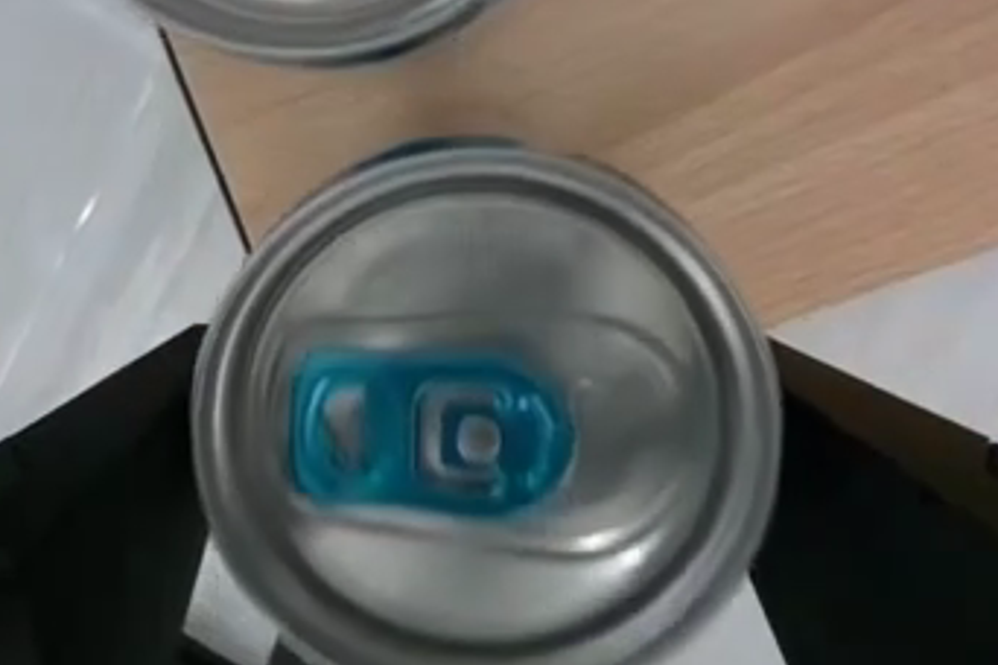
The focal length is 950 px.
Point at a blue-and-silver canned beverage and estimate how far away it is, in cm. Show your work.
Pixel: (485, 418)
Opposite edges: (194, 422), (777, 422)
Apparent span = 777 - 194 = 583 px
Actual span: about 4.9 cm
Distance = focal length * actual span / apparent span = 950 * 4.9 / 583 = 8.0 cm
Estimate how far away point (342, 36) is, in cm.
8.2
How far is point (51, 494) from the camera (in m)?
0.065
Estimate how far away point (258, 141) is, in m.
0.216
